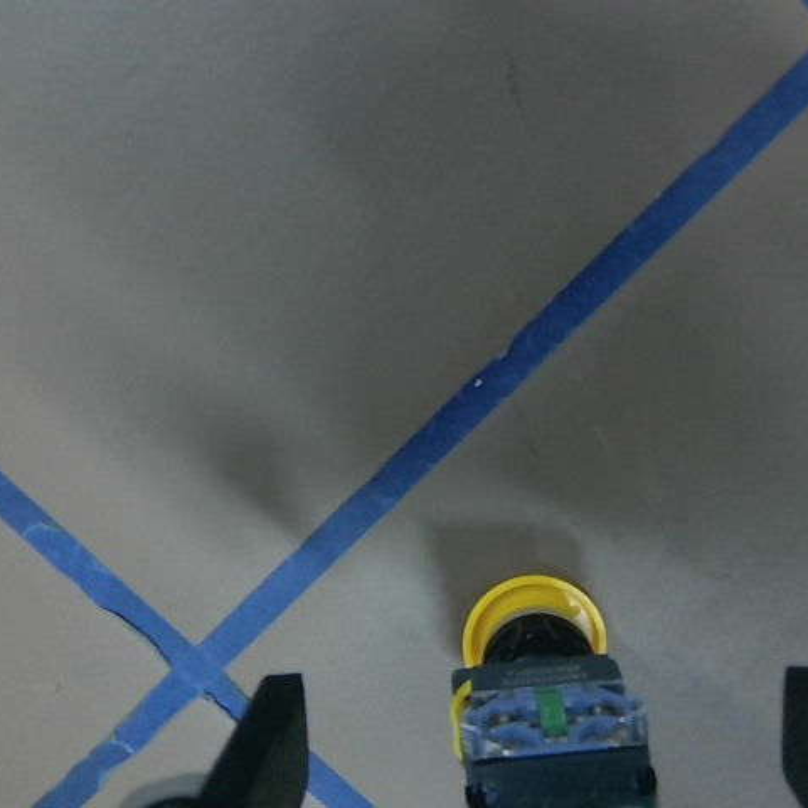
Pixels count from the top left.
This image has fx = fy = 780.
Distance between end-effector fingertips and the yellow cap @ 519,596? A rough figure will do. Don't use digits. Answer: Five centimetres
